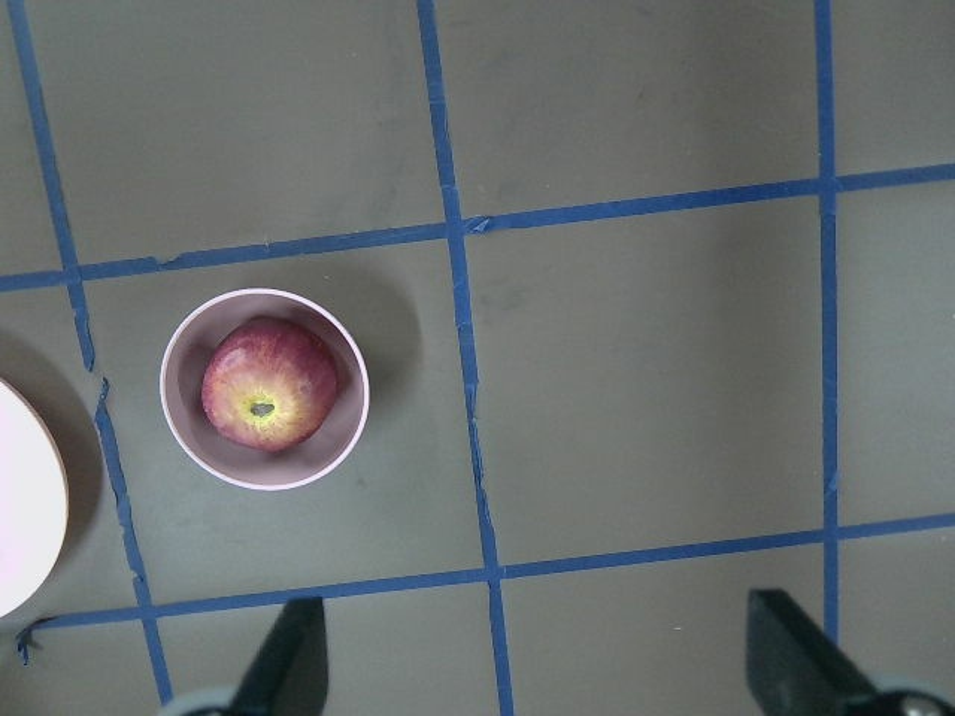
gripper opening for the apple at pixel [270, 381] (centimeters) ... 7.0
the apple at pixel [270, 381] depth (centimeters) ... 37.9
